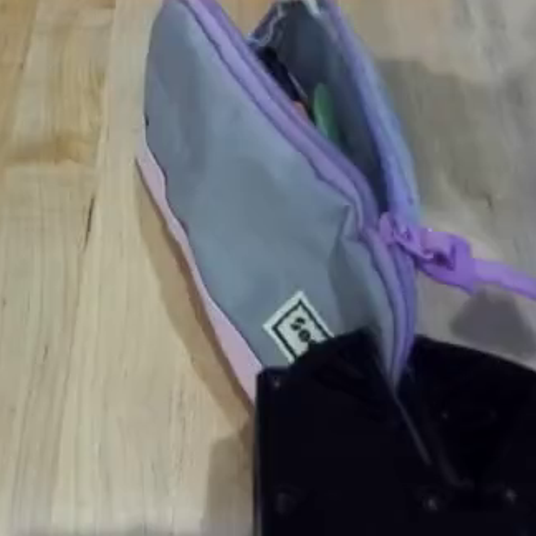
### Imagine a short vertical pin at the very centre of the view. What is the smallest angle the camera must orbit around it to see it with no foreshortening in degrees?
60 degrees

